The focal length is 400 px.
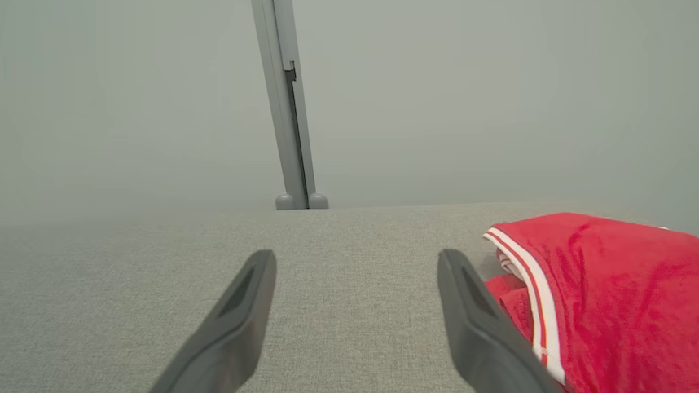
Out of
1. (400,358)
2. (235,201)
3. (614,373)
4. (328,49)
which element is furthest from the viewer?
(235,201)

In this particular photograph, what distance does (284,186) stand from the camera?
85.8cm

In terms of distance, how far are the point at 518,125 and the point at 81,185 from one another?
0.928 meters

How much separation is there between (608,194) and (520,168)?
180 mm

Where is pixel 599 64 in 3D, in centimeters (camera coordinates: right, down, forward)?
(43.4, -23.0, 70.8)

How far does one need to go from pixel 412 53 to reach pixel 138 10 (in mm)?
495

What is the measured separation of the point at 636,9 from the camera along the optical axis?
26.32 inches

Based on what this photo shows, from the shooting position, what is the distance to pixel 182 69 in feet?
2.520

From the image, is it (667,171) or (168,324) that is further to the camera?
(667,171)

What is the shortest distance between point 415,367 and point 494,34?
2.022 ft

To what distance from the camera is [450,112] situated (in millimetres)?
762

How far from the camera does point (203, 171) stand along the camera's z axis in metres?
0.852

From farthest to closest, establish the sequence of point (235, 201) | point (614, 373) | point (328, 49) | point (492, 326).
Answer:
point (235, 201)
point (328, 49)
point (614, 373)
point (492, 326)

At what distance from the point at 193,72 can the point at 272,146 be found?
7.78 inches

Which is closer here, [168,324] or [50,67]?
[168,324]

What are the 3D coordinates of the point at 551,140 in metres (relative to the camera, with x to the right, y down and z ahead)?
(0.383, -0.106, 0.771)

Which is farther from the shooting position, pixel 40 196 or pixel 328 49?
pixel 40 196

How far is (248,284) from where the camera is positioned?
0.096m

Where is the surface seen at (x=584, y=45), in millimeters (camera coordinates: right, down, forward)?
(402, -259, 698)

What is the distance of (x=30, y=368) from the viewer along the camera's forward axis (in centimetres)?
29.4

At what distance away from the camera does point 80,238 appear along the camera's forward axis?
497 millimetres

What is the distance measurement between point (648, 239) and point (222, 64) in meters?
0.712

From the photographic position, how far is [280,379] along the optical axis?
10.75 inches
